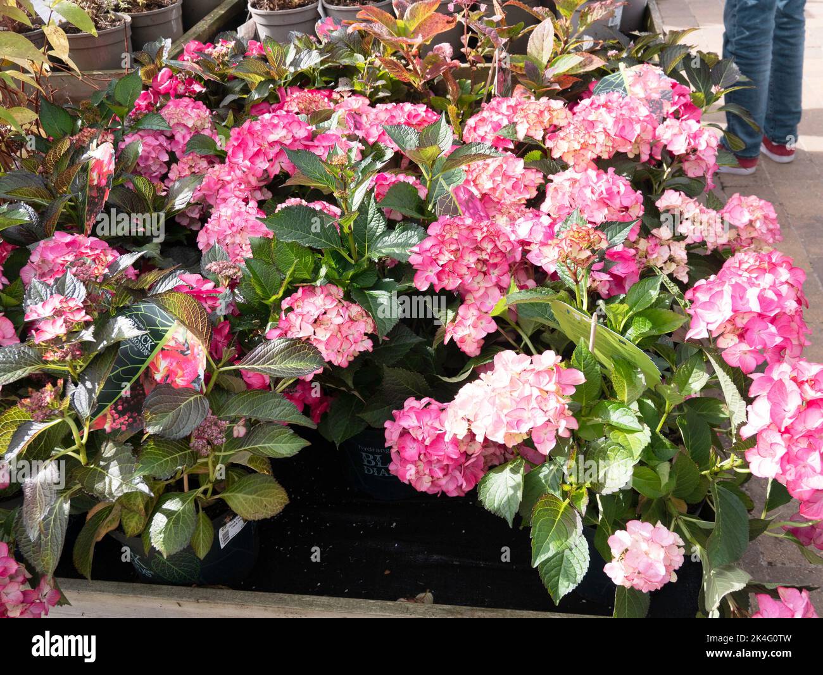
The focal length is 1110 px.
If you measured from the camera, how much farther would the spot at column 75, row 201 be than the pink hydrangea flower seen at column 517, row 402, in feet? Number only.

1.2

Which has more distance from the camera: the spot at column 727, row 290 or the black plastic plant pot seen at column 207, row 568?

black plastic plant pot seen at column 207, row 568

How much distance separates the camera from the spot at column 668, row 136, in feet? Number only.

5.5

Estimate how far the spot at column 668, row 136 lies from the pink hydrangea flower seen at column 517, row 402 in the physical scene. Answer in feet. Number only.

2.0

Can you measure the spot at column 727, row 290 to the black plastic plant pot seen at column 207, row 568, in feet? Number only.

2.6

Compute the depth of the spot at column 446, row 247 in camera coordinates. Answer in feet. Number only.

4.7

